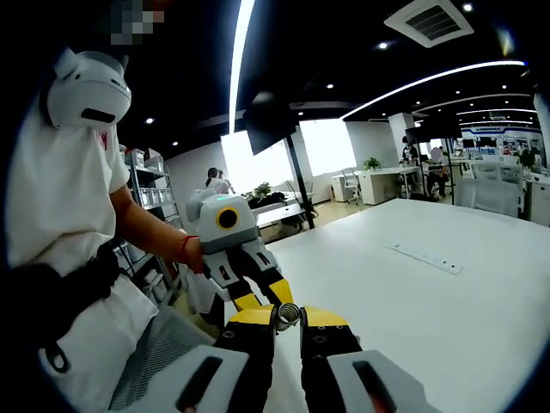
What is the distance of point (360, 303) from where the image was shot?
36.7 cm

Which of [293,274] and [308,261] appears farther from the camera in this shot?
[308,261]

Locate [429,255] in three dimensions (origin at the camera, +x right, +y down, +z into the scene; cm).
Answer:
(45.0, 10.8, 42.5)

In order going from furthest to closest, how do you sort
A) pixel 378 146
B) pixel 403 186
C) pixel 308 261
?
pixel 378 146 → pixel 403 186 → pixel 308 261

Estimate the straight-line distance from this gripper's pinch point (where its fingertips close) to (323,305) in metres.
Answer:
0.326

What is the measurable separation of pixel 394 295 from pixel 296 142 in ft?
16.325

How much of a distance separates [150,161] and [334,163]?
183.41 inches

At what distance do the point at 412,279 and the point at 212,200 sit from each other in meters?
0.485

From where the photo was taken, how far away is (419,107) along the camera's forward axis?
388.7 centimetres

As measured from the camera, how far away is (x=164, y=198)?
8.146 ft

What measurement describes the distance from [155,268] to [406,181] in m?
4.714

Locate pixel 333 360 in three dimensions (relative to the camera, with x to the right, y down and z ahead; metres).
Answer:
(0.019, 0.052, 0.052)

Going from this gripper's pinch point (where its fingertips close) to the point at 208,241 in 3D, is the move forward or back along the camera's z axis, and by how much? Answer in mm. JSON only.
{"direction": "forward", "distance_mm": 84}

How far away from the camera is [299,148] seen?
4.778 meters

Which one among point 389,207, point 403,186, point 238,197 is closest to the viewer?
point 238,197

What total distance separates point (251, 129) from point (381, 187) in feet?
11.471

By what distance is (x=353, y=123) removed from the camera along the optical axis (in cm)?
501.2

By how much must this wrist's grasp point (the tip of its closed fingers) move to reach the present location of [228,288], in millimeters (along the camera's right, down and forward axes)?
(-61, 9, 50)

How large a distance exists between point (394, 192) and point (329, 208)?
1.713 m

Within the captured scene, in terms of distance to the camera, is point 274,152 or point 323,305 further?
point 274,152

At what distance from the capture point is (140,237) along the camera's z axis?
11.44 inches

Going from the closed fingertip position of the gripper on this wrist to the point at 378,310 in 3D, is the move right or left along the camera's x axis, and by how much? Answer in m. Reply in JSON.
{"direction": "right", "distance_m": 0.203}

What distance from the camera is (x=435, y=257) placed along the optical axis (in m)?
0.406

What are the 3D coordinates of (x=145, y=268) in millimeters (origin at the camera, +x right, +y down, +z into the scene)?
(-1590, 545, 1624)

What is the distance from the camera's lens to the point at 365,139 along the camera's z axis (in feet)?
16.954

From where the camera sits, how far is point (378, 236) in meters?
0.677

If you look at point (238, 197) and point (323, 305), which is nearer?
point (238, 197)
